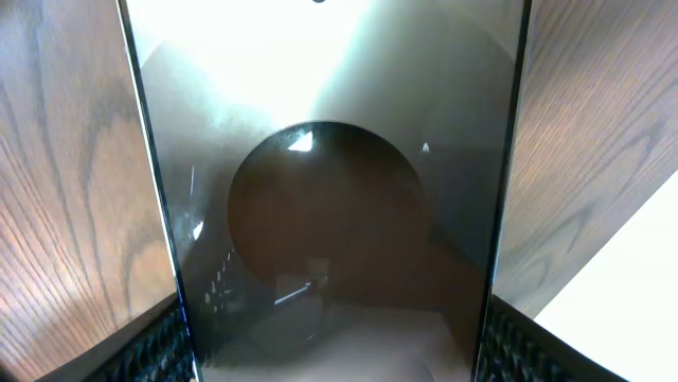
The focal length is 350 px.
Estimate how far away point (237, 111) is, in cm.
7.2
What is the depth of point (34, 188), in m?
0.221
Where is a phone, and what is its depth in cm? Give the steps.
Position in the image: (328, 106)
Edges: (157, 190), (504, 190)
Span in pixels = 504 − 157 = 347 px
Actual span ≈ 7.8 cm
Depth = focal length × actual span ÷ span in pixels = 350 × 7.8 ÷ 347 = 7.9 cm
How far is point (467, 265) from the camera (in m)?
0.082
